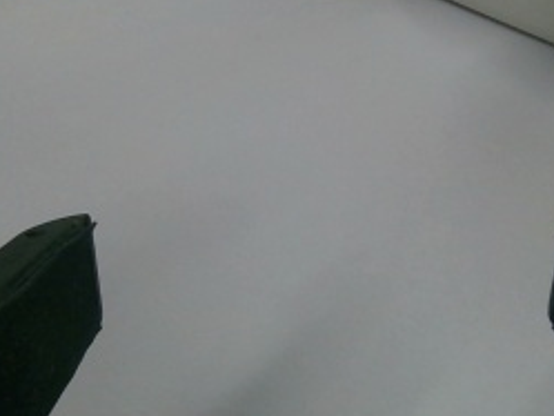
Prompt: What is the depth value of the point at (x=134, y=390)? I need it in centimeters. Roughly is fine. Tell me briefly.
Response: The range from the camera to the point at (x=134, y=390) is 15 cm.

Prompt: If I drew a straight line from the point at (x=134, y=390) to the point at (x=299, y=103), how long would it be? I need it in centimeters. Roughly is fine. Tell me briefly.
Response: The straight-line distance between the point at (x=134, y=390) and the point at (x=299, y=103) is 18 cm.

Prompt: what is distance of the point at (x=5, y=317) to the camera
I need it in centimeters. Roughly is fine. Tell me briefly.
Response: Relative to the camera, the point at (x=5, y=317) sits at a depth of 7 cm.

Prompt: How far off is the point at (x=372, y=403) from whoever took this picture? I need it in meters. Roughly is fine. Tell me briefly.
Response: Along the camera's viewing axis, the point at (x=372, y=403) is 0.16 m out.

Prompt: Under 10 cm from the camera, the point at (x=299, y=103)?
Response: nope

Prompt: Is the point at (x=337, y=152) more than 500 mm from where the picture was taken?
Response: nope

